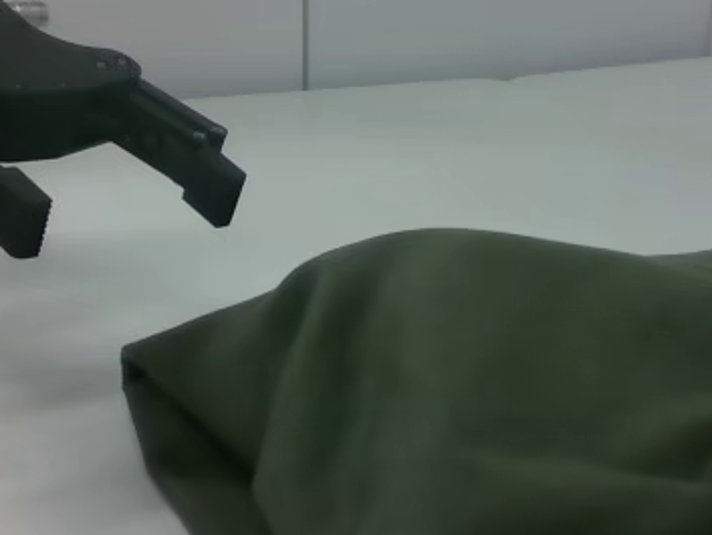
Query: Estimate the distance from the camera to pixel (656, 374). No need to be exact.
Result: 325 mm
Query: Estimate the distance from the camera to pixel (491, 130). No need to be exact.
Result: 800 mm
Query: Estimate the distance from the camera to pixel (41, 334). No need to be exact.
Result: 471 mm
Query: Estimate the distance from the camera to pixel (253, 531). No need to be exact.
Result: 342 mm
Query: Estimate the distance from the camera to pixel (396, 108). No need to be exact.
Result: 856 mm
Query: Estimate the distance from the camera to pixel (136, 445). No need to be exact.
Result: 388 mm
Query: distance camera pixel (527, 160)
No need to be exact.
Result: 728 mm
